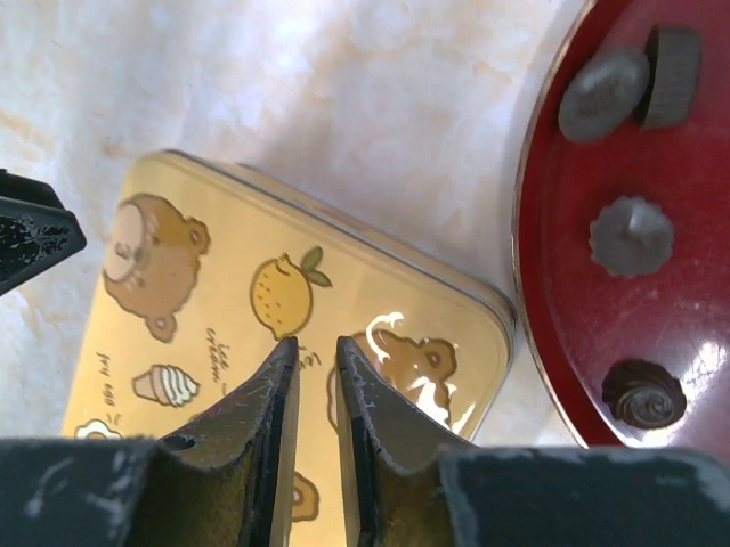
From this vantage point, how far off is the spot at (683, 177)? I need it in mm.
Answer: ~202 millimeters
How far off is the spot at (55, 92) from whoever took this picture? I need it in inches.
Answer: ~12.2 inches
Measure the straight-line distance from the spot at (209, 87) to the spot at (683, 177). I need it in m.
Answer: ~0.234 meters
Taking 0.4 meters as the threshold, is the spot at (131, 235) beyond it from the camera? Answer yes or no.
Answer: no
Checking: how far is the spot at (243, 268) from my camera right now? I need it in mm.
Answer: ~203 millimeters
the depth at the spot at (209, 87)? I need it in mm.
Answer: ~271 millimeters
